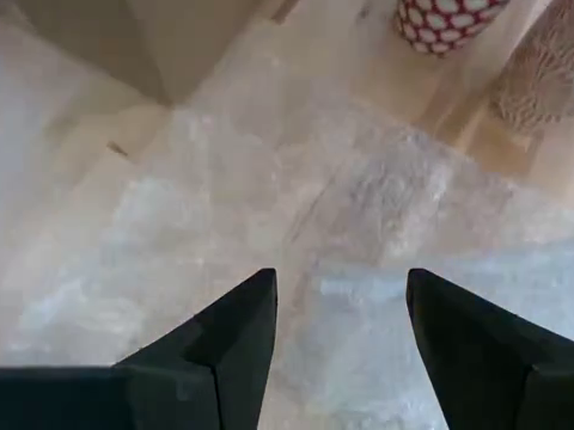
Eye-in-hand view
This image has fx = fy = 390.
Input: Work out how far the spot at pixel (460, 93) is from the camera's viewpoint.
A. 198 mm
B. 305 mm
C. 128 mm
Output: B
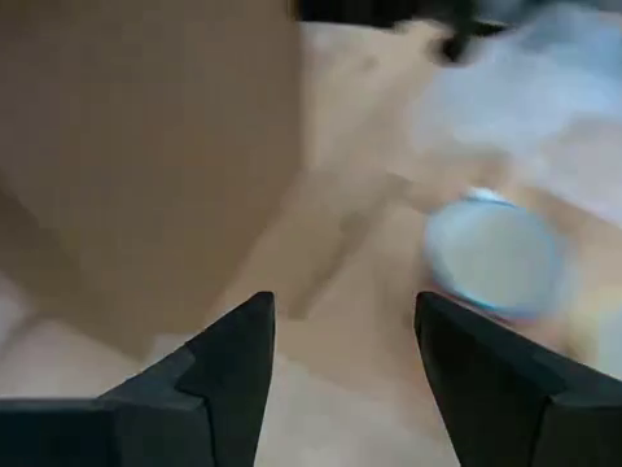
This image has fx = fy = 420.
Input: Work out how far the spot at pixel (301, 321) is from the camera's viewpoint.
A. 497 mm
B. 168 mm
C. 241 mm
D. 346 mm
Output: D
